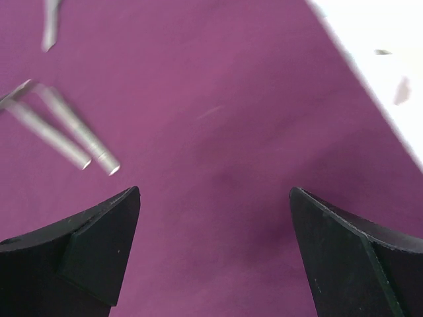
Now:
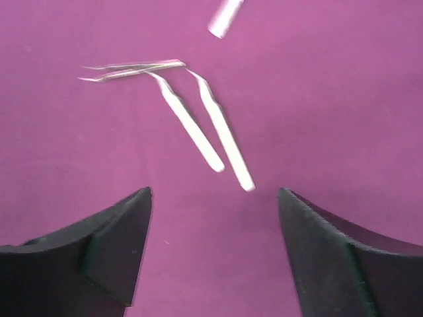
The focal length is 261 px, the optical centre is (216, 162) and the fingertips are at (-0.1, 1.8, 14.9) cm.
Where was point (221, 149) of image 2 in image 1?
[86, 146]
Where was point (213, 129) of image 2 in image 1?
[74, 131]
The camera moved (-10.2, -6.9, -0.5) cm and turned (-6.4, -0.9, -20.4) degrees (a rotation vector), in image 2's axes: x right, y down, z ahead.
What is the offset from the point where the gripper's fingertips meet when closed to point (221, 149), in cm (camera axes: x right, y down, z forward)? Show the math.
In image 1: (86, 146)
Lens distortion: small
Without the rotation = (86, 146) rotated by (6.4, 0.9, 20.4) degrees = (107, 73)
Disparity in x = 107 − 221 = -114 px
Pixels from centre = 107 − 216 = -109 px
Depth = (focal length × move right − pixels from centre × move ahead) ÷ disparity = (261 × (-10.2) − (-109) × (-0.5)) ÷ (-114) = (-2662.2 − 54.5) ÷ (-114) = -2716.7 ÷ (-114) = 23.8 cm
Right of the camera = (x − centre x) × depth ÷ focal length = (221 − 216) × 23.8 ÷ 261 = 0.5 cm
Down from the camera = (y − centre y) × depth ÷ focal length = (149 − 162) × 23.8 ÷ 261 = -1.2 cm
Offset = (right, down, depth) − fingertips = (0.5, -1.2, 23.8) − (-0.1, 1.8, 14.9) = (0.6, -3.0, 8.9) cm
Would the fingertips close on that exact spot? no
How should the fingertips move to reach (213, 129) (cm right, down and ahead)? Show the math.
In image 1: (74, 131)
Lens distortion: small
Without the rotation = (74, 131) rotated by (6.4, 0.9, 20.4) degrees = (100, 53)
Disparity in x = 100 − 213 = -113 px
Pixels from centre = 100 − 216 = -116 px
Depth = (focal length × move right − pixels from centre × move ahead) ÷ disparity = (261 × (-10.2) − (-116) × (-0.5)) ÷ (-113) = (-2662.2 − 58) ÷ (-113) = -2720.2 ÷ (-113) = 24.1 cm
Right of the camera = (x − centre x) × depth ÷ focal length = (213 − 216) × 24.1 ÷ 261 = -0.3 cm
Down from the camera = (y − centre y) × depth ÷ focal length = (129 − 162) × 24.1 ÷ 261 = -3.0 cm
Offset = (right, down, depth) − fingertips = (-0.3, -3.0, 24.1) − (-0.1, 1.8, 14.9) = (-0.2, -4.8, 9.2) cm
Would the fingertips close on that exact spot? no
